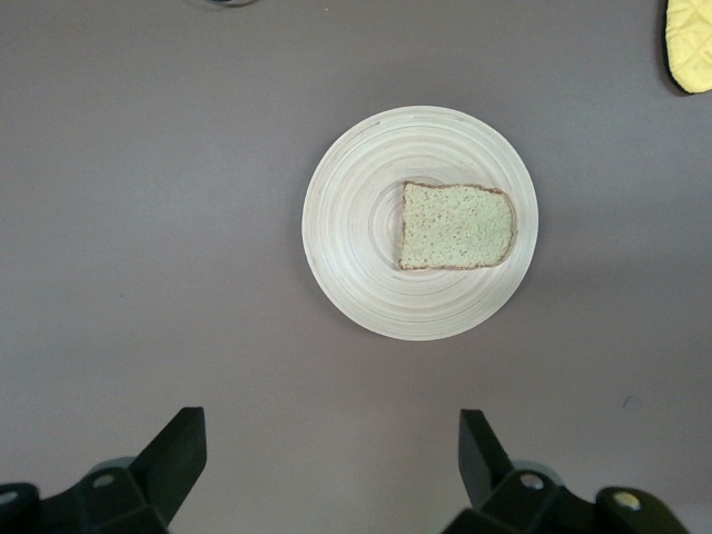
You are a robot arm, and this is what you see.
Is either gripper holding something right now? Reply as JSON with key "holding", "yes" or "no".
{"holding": "no"}
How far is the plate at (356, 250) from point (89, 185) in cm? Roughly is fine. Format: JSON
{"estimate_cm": 39}
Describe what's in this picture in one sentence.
A slice of bread sits on a round whitish plate on a grey surface, with two black gripper parts at the bottom and a bit of yellow quilted fabric at the top right.
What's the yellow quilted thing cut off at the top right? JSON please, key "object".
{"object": "what looks like part of an oven mitt or pot holder"}
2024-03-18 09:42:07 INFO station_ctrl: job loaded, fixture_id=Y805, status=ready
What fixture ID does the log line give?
The fixture ID in the log is Y805.
